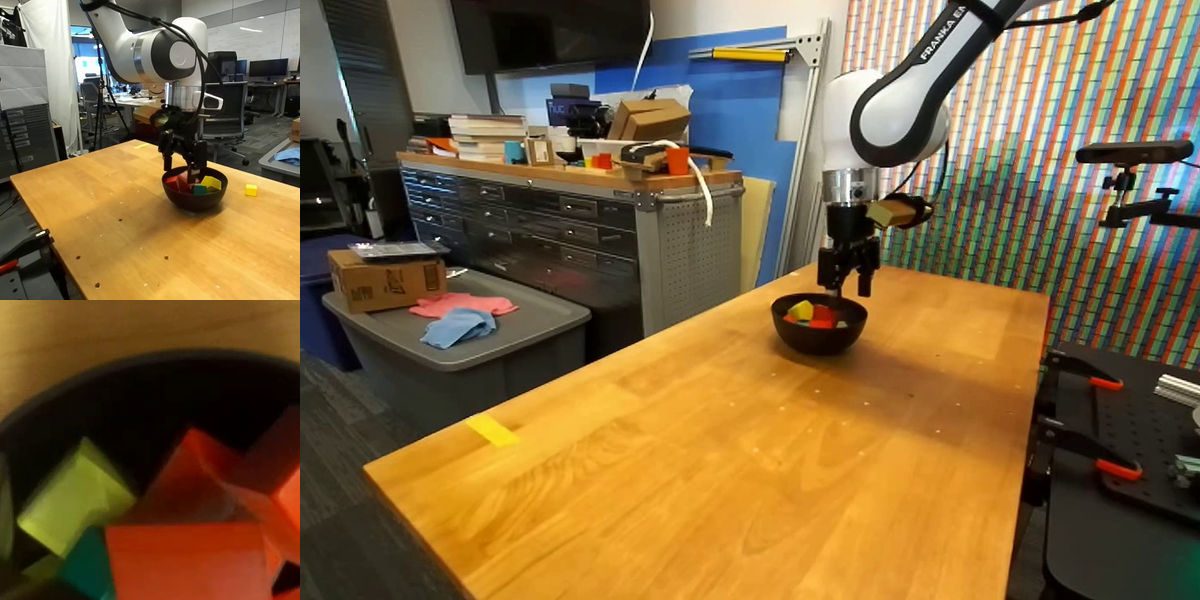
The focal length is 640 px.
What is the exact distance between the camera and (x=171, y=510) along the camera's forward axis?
210 mm

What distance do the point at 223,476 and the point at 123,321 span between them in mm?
71

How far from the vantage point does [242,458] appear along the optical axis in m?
0.218

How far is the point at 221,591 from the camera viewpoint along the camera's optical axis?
0.188 meters

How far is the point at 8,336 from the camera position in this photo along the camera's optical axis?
23.4cm

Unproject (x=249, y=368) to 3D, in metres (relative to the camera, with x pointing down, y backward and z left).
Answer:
(-0.025, -0.199, -0.030)

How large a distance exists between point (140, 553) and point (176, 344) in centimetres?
9.0

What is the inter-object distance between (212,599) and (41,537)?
6.3 centimetres

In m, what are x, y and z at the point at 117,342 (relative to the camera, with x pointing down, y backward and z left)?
(-0.040, -0.238, 0.012)

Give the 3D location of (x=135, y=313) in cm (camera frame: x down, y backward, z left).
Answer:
(-5.0, -23.6, 0.6)

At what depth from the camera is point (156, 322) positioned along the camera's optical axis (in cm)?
23.8

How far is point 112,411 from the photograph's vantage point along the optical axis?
234mm

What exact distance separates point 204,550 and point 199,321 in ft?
0.307

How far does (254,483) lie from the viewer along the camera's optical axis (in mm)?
196

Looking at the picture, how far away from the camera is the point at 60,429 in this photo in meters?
0.229

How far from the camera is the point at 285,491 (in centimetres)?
18.7
